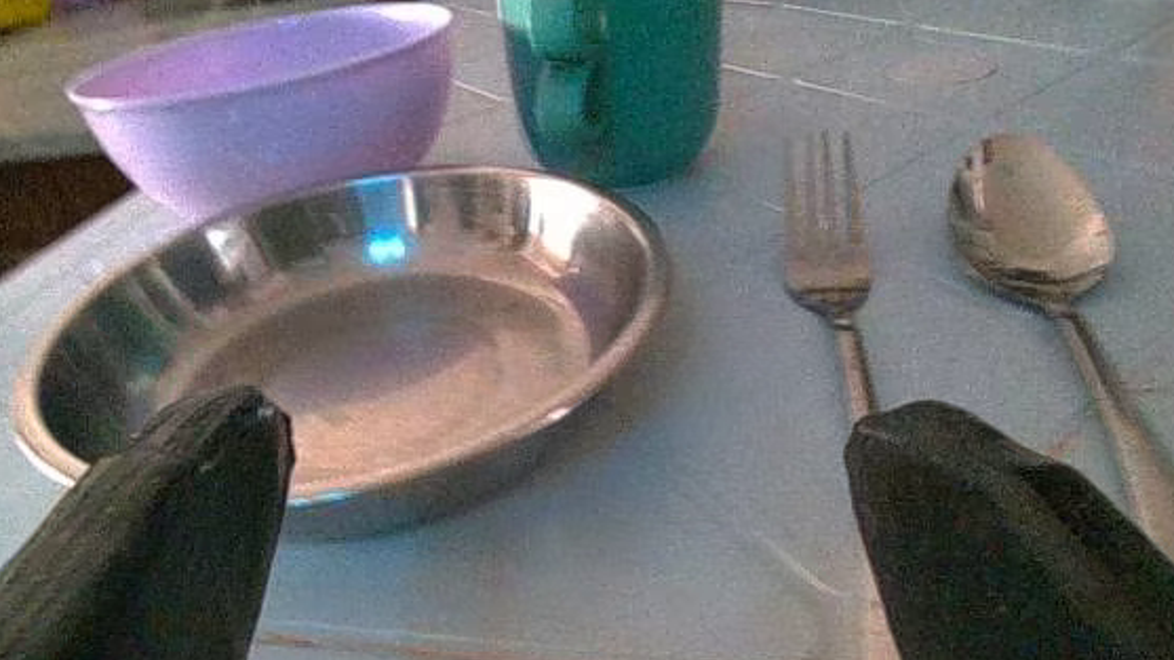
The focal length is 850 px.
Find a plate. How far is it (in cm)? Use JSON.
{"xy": [426, 315], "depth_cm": 24.8}
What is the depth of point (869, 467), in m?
0.094
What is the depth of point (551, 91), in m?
0.258
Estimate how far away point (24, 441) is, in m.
0.174
